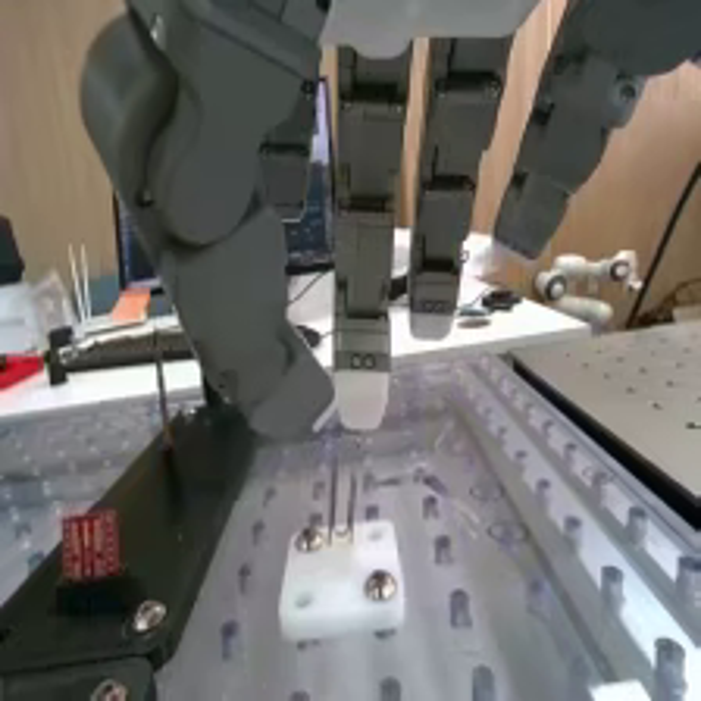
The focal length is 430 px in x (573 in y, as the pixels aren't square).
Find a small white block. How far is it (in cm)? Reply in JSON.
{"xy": [323, 596], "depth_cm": 13.4}
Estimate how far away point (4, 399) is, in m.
0.719
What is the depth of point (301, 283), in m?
1.050
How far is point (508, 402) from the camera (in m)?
0.263
